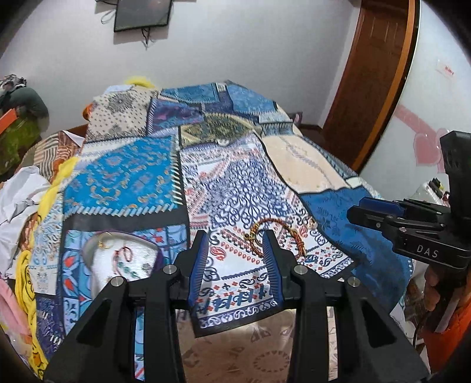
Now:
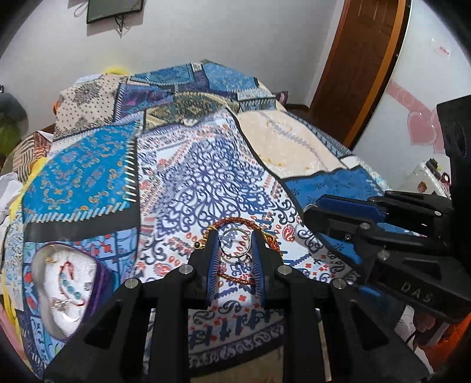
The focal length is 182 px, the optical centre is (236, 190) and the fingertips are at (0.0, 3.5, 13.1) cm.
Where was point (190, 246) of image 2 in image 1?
[236, 235]
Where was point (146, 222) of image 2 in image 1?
[195, 220]
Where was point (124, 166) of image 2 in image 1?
[171, 175]
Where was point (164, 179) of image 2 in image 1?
[207, 188]
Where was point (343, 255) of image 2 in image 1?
[342, 247]
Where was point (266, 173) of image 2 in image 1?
[287, 189]
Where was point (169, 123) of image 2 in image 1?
[205, 141]
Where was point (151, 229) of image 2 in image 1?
[204, 223]
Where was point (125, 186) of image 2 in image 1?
[172, 191]
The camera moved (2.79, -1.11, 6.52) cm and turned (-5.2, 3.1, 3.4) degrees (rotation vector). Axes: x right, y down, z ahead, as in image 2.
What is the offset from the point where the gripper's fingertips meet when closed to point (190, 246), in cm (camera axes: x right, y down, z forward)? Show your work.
In image 1: (236, 235)
Lens distortion: too large to triangulate
Depth ~ 13.4 cm
Right of the camera ~ -3.6 cm
Down from the camera ~ 4.4 cm
From the fingertips = (right, down, depth) - fingertips = (-3.6, 4.4, 13.4) - (0.0, 3.5, 13.1) = (-3.6, 0.9, 0.3) cm
Between the fingers? maybe
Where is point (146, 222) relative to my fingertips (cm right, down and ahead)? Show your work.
In image 1: (195, 220)
Lens distortion: too large to triangulate
Depth ~ 16.7 cm
Right of the camera ~ -9.1 cm
Down from the camera ~ 3.3 cm
From the fingertips = (right, down, depth) - fingertips = (-9.1, 3.3, 16.7) - (0.0, 3.5, 13.1) = (-9.1, -0.2, 3.6) cm
Between the fingers? no
